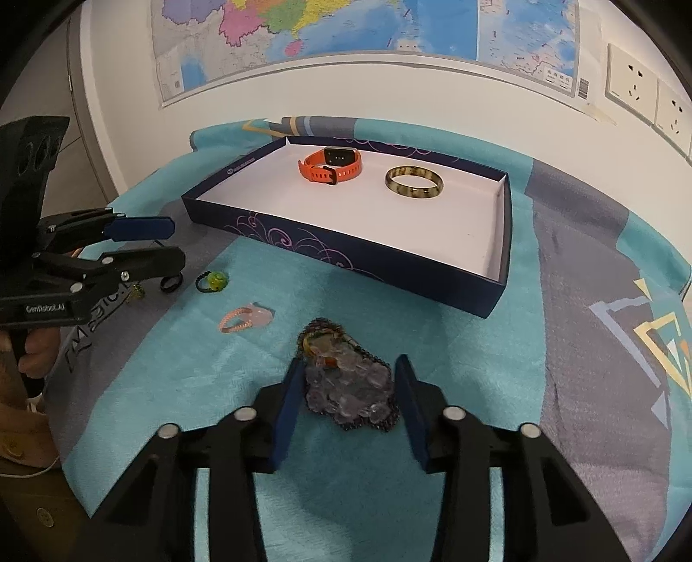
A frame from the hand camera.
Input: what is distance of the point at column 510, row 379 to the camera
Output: Roughly 12.3 cm.
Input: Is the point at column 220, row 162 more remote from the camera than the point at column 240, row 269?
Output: Yes.
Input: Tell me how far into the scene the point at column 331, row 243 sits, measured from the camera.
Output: Roughly 16.8 cm.
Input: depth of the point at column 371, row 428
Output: Roughly 11.4 cm.
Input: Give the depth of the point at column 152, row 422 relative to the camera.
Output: Roughly 11.2 cm.
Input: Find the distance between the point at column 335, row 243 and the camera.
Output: Roughly 16.7 cm.
